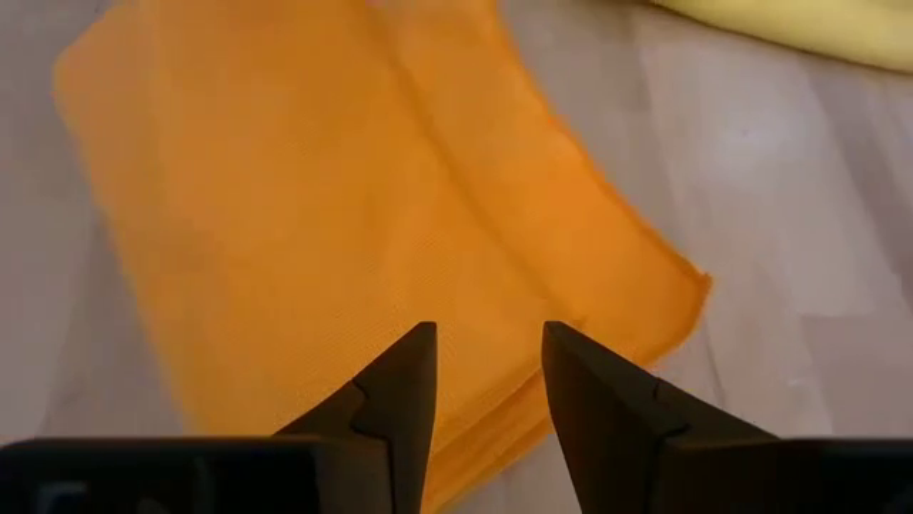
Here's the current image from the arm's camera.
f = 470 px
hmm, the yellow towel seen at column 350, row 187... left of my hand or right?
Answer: Left
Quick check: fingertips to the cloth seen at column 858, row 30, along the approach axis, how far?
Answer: 20.9 centimetres
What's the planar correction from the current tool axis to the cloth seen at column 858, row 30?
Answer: 22.9 centimetres right / 8.7 centimetres up
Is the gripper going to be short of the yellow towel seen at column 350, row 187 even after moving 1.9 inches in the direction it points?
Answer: Yes
